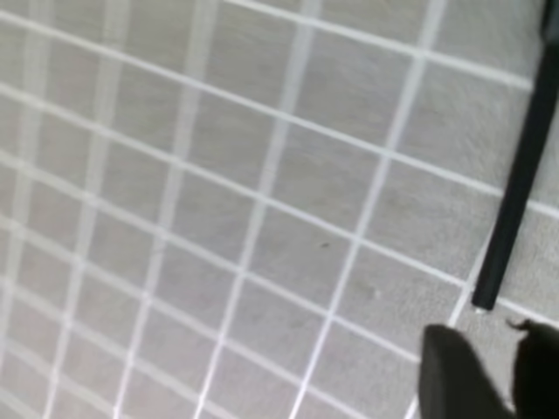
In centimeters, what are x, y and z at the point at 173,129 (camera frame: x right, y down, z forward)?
(-4.8, -4.8, 26.4)

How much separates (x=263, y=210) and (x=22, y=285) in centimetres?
16.7

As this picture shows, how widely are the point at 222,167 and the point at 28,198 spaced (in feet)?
0.417

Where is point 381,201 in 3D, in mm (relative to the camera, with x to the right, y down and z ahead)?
(48, -10, 231)

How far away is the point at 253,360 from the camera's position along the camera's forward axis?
0.270 meters

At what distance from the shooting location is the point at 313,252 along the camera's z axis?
0.247m

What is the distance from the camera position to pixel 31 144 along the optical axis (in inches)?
11.79

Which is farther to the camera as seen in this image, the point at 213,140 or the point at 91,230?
the point at 91,230

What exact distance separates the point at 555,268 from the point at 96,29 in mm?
238

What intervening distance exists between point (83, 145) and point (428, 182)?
7.08 inches

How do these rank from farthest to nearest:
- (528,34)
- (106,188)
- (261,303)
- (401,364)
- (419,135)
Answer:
(106,188)
(261,303)
(401,364)
(419,135)
(528,34)

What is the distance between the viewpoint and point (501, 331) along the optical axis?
0.727 ft

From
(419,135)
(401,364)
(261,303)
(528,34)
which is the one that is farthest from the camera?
(261,303)

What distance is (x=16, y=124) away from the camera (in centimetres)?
30.1

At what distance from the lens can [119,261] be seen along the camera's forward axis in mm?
292

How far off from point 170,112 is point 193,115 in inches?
0.50

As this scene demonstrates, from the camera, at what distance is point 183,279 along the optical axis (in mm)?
278

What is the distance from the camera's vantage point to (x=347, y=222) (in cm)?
23.8

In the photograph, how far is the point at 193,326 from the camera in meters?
0.280

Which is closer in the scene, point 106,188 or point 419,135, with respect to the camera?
point 419,135

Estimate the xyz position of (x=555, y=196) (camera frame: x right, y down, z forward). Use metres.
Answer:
(0.109, -0.011, 0.205)

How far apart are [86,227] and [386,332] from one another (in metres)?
0.170

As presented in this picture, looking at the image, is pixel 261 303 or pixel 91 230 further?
pixel 91 230
